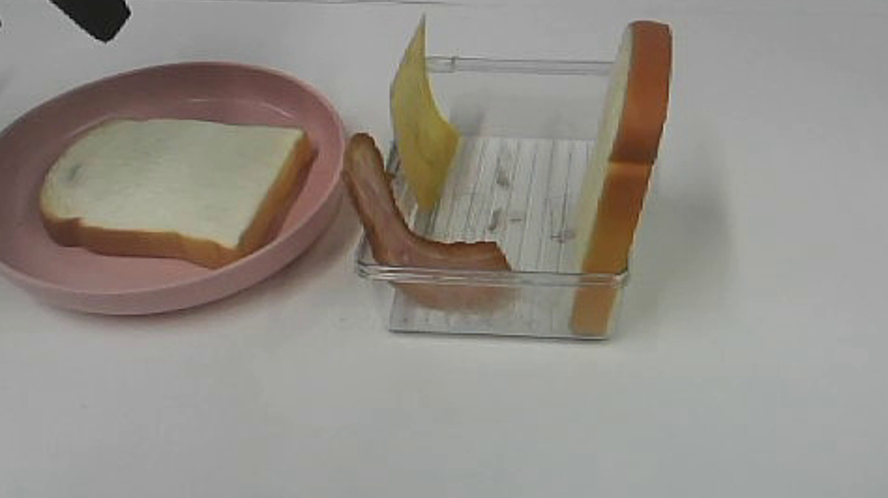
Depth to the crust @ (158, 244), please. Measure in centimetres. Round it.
I'd estimate 50 centimetres.

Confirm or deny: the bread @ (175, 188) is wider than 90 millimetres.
Yep.

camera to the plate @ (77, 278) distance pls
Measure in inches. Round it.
That's 20 inches.

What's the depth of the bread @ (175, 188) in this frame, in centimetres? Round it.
The camera is 52 centimetres from the bread @ (175, 188).

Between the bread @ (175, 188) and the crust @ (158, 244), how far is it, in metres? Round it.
0.04 metres or so.

